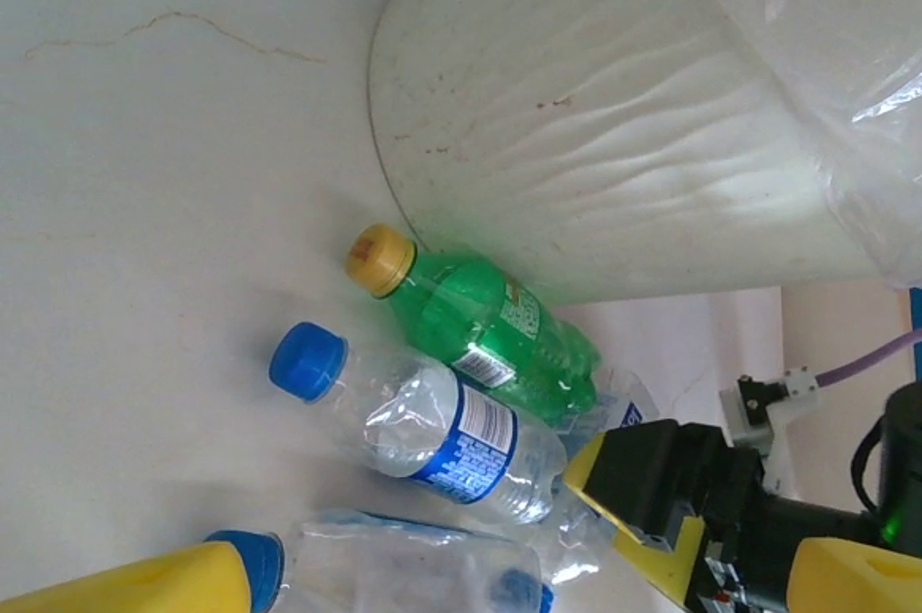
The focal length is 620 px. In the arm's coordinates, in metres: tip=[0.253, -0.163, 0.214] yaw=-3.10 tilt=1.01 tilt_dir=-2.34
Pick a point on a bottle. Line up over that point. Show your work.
Bottle: pixel (391, 405)
Spot straight below the gripper: (106, 507)
Error right in the picture ≈ 0.091 m
Error up in the picture ≈ 0.039 m
Picture right, in the arm's axes = (cos(yaw), sin(yaw)) = (cos(-3.10), sin(-3.10)) = (-0.999, -0.042)
Picture up, in the arm's axes = (-sin(yaw), cos(yaw)) = (0.042, -0.999)
Move = error right * picture right + error up * picture up = 0.091 * (-0.999, -0.042) + 0.039 * (0.042, -0.999) = (-0.089, -0.043) m
Goal = tip + move = (0.253, -0.163) + (-0.089, -0.043) = (0.164, -0.206) m
Length of the move = sqrt((-0.089)^2 + (-0.043)^2) = 0.099 m
Lined up before the move (within 0.02 m)? 0.099 >= 0.02, so no
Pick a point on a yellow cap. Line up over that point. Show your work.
Yellow cap: pixel (381, 256)
Spot straight below the gripper: (106, 507)
Error right in the picture ≈ 0.086 m
Error up in the picture ≈ 0.104 m
Picture right, in the arm's axes = (cos(yaw), sin(yaw)) = (cos(-3.10), sin(-3.10)) = (-0.999, -0.042)
Picture up, in the arm's axes = (-sin(yaw), cos(yaw)) = (0.042, -0.999)
Move = error right * picture right + error up * picture up = 0.086 * (-0.999, -0.042) + 0.104 * (0.042, -0.999) = (-0.082, -0.108) m
Goal = tip + move = (0.253, -0.163) + (-0.082, -0.108) = (0.171, -0.271) m
Length of the move = sqrt((-0.082)^2 + (-0.108)^2) = 0.136 m
Lined up before the move (within 0.02 m)? 0.136 >= 0.02, so no
